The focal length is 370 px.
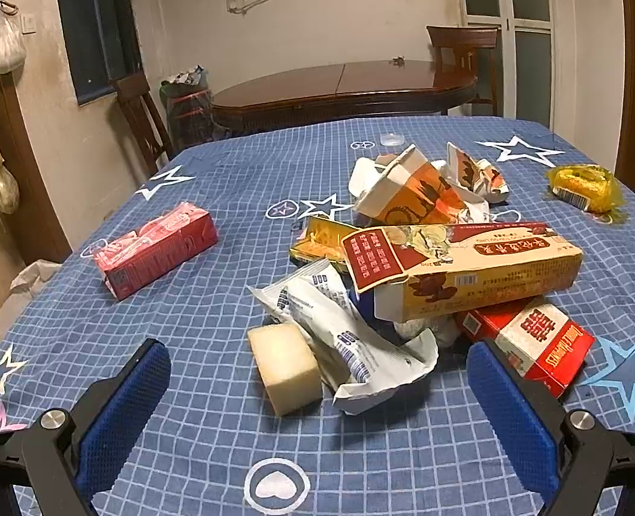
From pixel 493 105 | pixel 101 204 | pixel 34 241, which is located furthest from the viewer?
pixel 493 105

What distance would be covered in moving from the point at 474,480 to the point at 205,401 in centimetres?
17.3

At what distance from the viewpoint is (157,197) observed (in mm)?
539

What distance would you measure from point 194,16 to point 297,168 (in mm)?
2049

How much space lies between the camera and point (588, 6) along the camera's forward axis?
1.358m

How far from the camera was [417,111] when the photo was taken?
0.999m

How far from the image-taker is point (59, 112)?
45.65 inches

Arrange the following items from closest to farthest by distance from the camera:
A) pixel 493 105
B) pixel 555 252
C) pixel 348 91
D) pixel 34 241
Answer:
pixel 555 252 < pixel 348 91 < pixel 34 241 < pixel 493 105

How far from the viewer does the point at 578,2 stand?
1439 millimetres

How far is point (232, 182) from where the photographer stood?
1.740 ft

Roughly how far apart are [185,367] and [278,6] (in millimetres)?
2209

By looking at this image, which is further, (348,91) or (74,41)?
(74,41)

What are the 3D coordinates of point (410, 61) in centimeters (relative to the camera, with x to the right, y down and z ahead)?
(51.7, -108.5, 179.3)

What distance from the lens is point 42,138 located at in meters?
1.076

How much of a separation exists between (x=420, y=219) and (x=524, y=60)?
234.3cm

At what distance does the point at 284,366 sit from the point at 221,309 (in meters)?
0.121

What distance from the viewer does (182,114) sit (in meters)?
1.948

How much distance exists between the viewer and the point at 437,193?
30.4 cm

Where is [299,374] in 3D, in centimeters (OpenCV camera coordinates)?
(-1.0, 6.5, 19.8)

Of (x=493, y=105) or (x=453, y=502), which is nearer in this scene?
(x=453, y=502)

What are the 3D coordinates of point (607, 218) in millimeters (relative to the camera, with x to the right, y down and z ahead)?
(339, -41, 331)

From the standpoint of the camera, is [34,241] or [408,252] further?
[34,241]

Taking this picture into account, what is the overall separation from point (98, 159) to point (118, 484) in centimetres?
167.4
